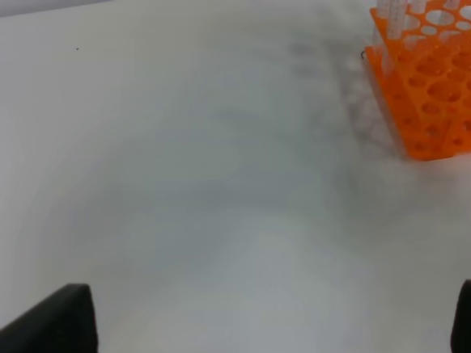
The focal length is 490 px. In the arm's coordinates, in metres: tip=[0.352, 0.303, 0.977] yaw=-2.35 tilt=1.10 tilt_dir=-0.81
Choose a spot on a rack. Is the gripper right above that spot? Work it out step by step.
Rack: at (454, 88)
Going straight down, the gripper lands: below the image
Error right in the image ≈ 0.166 m
Error up in the image ≈ 0.275 m
Image right, in the arm's axes = (cos(yaw), sin(yaw)) = (cos(-2.35), sin(-2.35)) = (-0.703, -0.711)
Image up, in the arm's axes = (-sin(yaw), cos(yaw)) = (0.711, -0.703)
Move = error right · image right + error up · image up = 0.166 · (-0.703, -0.711) + 0.275 · (0.711, -0.703) = (0.079, -0.311) m
Goal = tip + move = (0.352, 0.303) + (0.079, -0.311) = (0.431, -0.008) m
Length of the move = √(0.079² + (-0.311)²) = 0.321 m
Lined up (within 0.02 m)? 0.321 ≥ 0.02, so no
